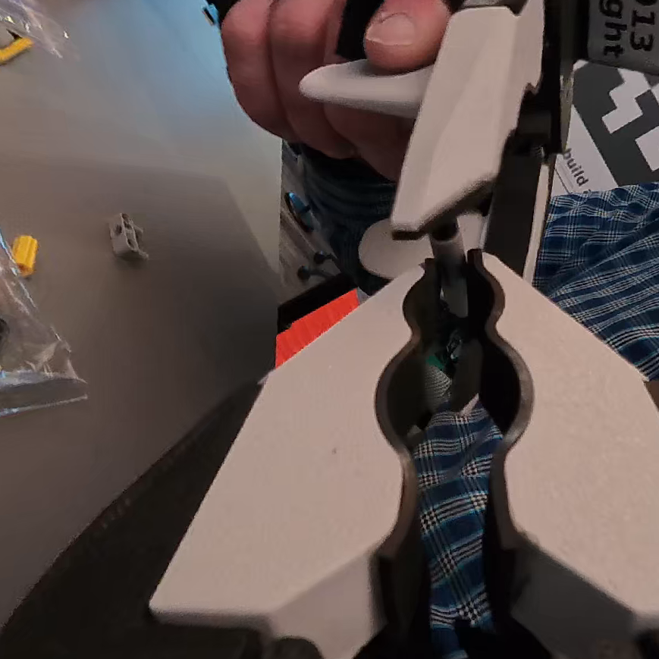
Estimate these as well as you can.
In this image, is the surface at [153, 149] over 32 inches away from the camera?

nope

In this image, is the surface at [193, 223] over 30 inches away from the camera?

nope

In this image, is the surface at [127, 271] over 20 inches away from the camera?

nope

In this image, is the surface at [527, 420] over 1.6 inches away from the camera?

yep

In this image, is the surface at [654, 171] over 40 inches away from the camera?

nope

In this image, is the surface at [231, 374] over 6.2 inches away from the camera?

yep

